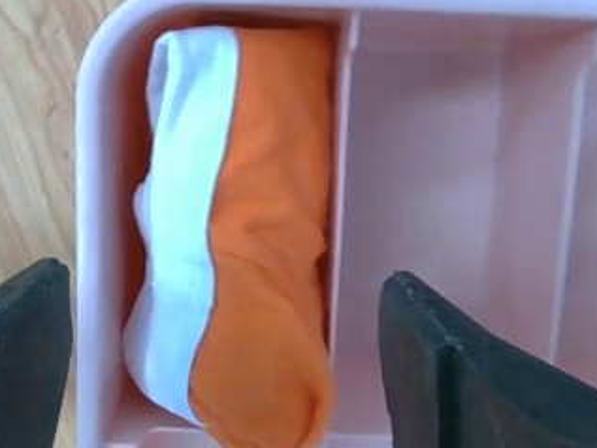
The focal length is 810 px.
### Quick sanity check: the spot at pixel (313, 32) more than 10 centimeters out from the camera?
Yep.

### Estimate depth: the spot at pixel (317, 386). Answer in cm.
20.1 centimeters.

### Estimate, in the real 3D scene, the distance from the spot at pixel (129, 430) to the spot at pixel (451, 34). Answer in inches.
6.1 inches.

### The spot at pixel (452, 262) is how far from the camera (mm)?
284 millimeters.

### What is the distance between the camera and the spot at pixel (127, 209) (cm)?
20.7 centimeters.

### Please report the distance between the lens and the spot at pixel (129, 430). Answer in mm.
218 millimeters.

